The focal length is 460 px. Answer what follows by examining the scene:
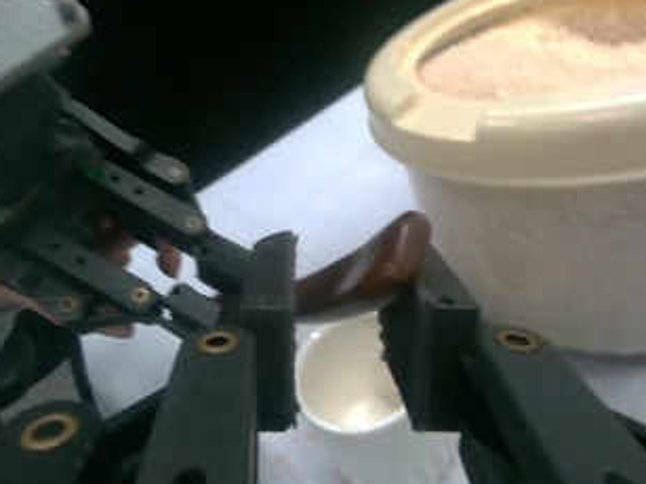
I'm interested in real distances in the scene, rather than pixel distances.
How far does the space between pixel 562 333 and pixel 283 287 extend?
0.608ft

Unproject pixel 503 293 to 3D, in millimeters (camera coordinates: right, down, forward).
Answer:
(86, 25, 224)

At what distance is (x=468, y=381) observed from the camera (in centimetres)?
7.6

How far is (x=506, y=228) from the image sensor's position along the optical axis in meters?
0.191

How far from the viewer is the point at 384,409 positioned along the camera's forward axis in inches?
9.89

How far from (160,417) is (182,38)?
1.175 m

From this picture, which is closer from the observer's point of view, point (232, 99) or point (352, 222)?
point (352, 222)

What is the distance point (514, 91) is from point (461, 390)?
0.175 meters

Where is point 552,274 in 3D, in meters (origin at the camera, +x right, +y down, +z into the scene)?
(0.095, 0.014, 0.195)

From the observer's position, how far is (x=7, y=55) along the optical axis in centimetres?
12.6

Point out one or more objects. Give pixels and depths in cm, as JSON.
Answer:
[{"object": "small white cup", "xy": [358, 407], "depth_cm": 24.8}]

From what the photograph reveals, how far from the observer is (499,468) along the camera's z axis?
66 mm

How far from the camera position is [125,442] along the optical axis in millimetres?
61

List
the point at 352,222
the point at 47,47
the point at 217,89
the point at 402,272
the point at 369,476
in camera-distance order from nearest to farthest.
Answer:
the point at 402,272 < the point at 47,47 < the point at 369,476 < the point at 352,222 < the point at 217,89

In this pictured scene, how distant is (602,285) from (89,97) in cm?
113.1

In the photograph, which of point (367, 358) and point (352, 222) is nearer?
point (367, 358)

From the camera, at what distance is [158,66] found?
107.3cm

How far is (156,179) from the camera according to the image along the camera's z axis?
0.171 meters
